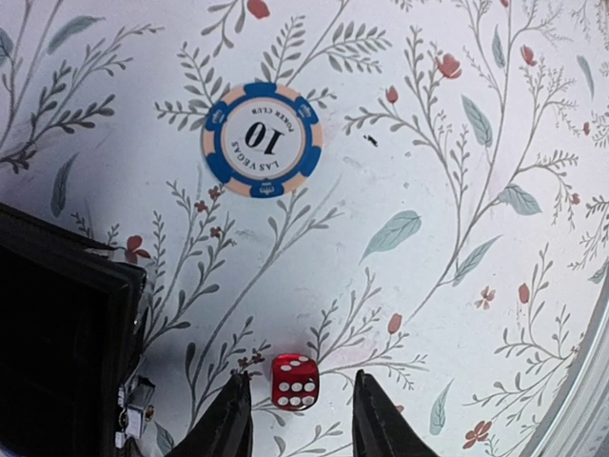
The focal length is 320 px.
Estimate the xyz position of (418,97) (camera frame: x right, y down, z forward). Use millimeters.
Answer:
(45, -49, 113)

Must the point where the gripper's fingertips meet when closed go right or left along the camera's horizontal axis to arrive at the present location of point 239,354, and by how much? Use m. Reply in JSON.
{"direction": "left", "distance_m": 0.023}

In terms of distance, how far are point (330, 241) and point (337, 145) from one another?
0.034 meters

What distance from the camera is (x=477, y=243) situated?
0.121 m

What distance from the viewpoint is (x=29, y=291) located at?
73 mm

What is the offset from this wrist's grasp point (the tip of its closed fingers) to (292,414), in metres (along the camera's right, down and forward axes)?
(-0.004, 0.024, 0.021)

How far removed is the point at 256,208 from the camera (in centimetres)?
10.8

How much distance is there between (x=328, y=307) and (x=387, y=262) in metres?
0.027

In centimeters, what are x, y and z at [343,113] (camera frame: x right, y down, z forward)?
(1.5, -3.9, 11.0)

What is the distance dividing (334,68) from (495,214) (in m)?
0.089

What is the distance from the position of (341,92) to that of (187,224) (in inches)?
2.78

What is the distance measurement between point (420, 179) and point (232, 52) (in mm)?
83

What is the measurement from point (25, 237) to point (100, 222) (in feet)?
0.106

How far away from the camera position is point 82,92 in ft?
0.313

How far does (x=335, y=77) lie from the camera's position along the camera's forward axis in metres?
0.109

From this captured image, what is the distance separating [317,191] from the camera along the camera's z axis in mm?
110

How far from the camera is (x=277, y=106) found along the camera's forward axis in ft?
0.341

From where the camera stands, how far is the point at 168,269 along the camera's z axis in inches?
4.12

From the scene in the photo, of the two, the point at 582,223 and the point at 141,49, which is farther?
the point at 582,223

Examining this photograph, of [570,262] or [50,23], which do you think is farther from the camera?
[570,262]

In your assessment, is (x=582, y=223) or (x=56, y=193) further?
(x=582, y=223)

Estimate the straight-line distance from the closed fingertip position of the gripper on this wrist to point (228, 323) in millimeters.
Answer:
34

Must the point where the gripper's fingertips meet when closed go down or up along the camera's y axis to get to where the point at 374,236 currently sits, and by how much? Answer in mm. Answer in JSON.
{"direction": "up", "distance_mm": 47}

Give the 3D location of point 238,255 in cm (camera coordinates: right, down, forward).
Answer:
(-2.1, 1.1, 10.8)

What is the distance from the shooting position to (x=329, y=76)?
0.355ft
